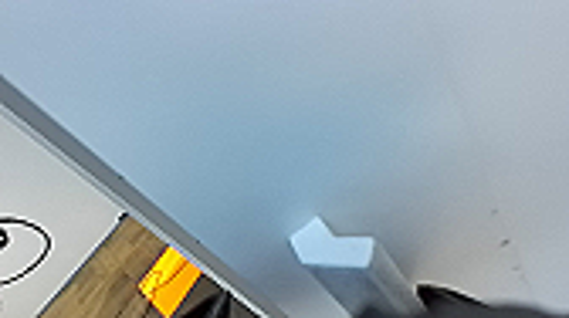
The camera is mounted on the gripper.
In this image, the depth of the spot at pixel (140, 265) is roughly two hundred thirty-four centimetres.
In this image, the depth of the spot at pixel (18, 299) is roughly one hundred sixty-five centimetres.
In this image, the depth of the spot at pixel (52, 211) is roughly one hundred seventy-seven centimetres.
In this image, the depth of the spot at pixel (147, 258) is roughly two hundred thirty-four centimetres.
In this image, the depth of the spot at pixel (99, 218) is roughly one hundred ninety-four centimetres.
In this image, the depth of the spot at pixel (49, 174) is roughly one hundred seventy-seven centimetres.
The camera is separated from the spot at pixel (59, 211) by one hundred eighty centimetres.
